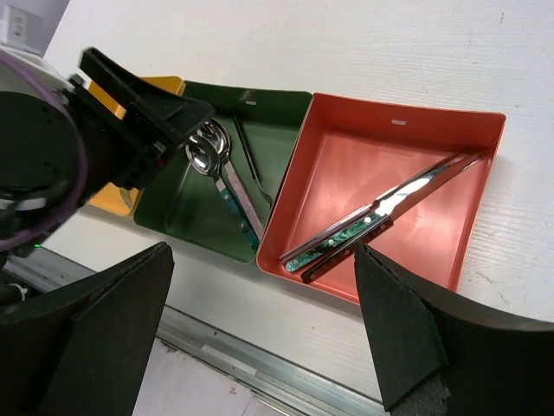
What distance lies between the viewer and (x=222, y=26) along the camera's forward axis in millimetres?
534

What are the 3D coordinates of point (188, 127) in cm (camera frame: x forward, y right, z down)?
(30.7, -8.1, -7.7)

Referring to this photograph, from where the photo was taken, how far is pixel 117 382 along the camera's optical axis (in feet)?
0.326

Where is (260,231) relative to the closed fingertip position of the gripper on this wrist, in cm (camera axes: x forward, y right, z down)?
(25.7, -1.3, 0.6)

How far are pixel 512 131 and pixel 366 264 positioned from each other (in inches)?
12.29

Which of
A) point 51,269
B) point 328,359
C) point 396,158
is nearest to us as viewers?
point 328,359

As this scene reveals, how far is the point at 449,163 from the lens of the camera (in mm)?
353

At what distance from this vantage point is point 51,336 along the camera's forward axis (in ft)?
0.229

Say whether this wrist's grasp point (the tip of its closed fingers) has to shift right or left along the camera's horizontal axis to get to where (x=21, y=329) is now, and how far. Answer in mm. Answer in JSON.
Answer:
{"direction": "left", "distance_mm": 41}

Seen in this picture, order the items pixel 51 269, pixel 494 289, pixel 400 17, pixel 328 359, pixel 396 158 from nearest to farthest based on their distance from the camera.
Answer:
pixel 494 289, pixel 328 359, pixel 396 158, pixel 400 17, pixel 51 269

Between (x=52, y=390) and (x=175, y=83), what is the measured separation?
17.93 inches

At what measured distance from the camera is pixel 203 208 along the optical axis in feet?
1.501

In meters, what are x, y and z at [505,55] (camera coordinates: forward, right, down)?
(0.364, 0.248, -0.171)

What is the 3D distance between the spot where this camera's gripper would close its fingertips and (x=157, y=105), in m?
0.208

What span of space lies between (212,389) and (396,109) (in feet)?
1.181

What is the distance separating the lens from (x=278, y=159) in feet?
1.425

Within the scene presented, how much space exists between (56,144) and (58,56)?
66.4 centimetres

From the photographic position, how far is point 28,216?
205mm

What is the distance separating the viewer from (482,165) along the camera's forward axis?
34.1 cm

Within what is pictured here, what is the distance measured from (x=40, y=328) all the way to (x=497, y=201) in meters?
0.375

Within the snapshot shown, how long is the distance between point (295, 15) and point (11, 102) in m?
0.420

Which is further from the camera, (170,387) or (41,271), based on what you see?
(41,271)

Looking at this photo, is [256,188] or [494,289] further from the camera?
[256,188]

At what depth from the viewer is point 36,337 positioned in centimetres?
6.6

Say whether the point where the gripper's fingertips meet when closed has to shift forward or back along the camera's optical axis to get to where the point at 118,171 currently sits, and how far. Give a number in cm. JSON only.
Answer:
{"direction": "forward", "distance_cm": 13.8}

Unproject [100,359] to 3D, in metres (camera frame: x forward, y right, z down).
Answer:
(0.090, -0.047, 0.039)

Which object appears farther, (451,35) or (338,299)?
(451,35)
